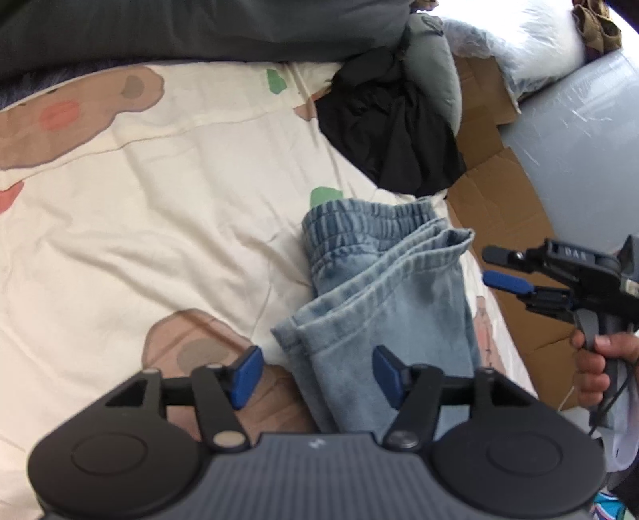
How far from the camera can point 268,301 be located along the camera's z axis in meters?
0.218

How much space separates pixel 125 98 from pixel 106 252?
157 mm

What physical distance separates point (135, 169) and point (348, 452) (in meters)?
0.231

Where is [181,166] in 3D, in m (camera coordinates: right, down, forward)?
(-0.110, -0.097, 0.209)

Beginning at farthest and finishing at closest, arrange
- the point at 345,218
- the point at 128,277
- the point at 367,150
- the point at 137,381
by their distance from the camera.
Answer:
1. the point at 367,150
2. the point at 345,218
3. the point at 128,277
4. the point at 137,381

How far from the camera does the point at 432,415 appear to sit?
72 mm

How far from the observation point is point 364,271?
20.2 cm

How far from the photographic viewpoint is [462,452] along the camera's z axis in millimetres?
54

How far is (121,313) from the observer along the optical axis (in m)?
0.155

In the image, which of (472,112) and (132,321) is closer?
(132,321)

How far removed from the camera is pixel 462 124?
0.586m

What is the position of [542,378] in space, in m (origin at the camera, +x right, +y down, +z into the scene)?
(0.632, 0.258, 0.632)

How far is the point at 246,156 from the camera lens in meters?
0.250

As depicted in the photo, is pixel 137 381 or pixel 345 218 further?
pixel 345 218

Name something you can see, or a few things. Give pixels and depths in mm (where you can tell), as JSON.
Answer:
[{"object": "cardboard", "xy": [503, 208], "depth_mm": 615}, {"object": "cream bedsheet", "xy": [159, 224], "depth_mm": 188}, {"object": "folded jeans", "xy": [383, 296]}, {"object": "grey pillow", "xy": [433, 60], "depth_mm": 354}, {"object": "crumpled black garment", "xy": [393, 128], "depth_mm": 373}]

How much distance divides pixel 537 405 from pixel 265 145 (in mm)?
294

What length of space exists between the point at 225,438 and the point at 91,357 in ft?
0.436

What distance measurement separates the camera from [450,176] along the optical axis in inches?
17.43
